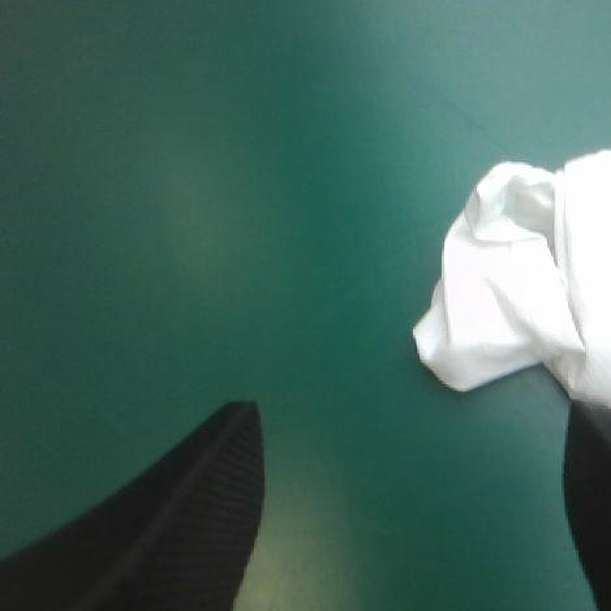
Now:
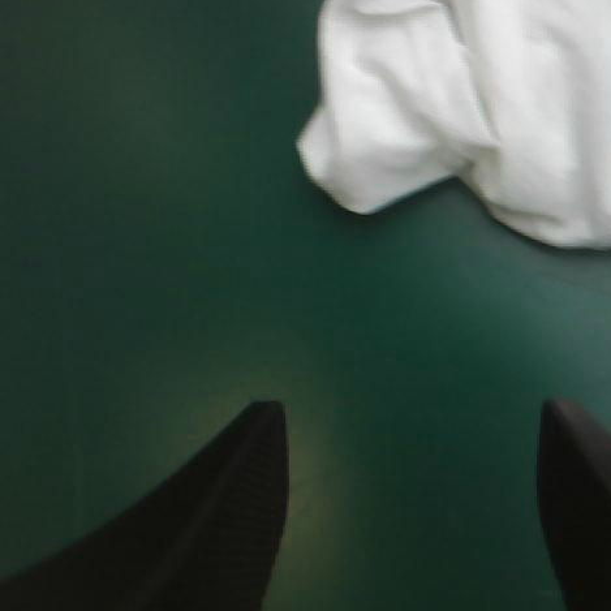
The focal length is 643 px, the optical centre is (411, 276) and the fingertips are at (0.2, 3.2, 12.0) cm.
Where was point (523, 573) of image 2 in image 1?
out of view
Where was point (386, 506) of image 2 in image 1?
out of view
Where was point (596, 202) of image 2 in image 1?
out of view
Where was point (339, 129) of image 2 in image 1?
[450, 325]
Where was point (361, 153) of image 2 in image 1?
[467, 344]
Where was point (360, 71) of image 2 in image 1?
[471, 281]
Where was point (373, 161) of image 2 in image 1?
[476, 351]
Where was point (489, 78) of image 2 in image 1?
[578, 297]
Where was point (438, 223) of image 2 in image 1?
[523, 399]
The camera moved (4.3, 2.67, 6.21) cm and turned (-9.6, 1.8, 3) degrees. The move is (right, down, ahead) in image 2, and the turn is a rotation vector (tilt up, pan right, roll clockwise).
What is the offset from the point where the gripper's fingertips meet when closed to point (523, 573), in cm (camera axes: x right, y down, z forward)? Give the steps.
Same point in image 1: out of view, so can't triangulate
Depth by eye ≈ 28.2 cm
Right of the camera ≈ 4.8 cm
Down from the camera ≈ 12.9 cm
Offset = (right, down, depth) - fingertips = (4.8, 12.9, 28.2) - (0.2, 3.2, 12.0) = (4.6, 9.7, 16.2) cm
If I closed now, would that point be between the fingertips? no
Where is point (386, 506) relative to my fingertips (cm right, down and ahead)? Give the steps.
Same point in image 1: out of view, so can't triangulate
Depth by eye ≈ 29.2 cm
Right of the camera = (x - centre x) · depth / focal length = (386 - 411) · 29.2 / 643 = -1.1 cm
Down from the camera = (y - centre y) · depth / focal length = (506 - 276) · 29.2 / 643 = 10.4 cm
Offset = (right, down, depth) - fingertips = (-1.1, 10.4, 29.2) - (0.2, 3.2, 12.0) = (-1.3, 7.2, 17.2) cm
If I closed now, would that point be between the fingertips? no
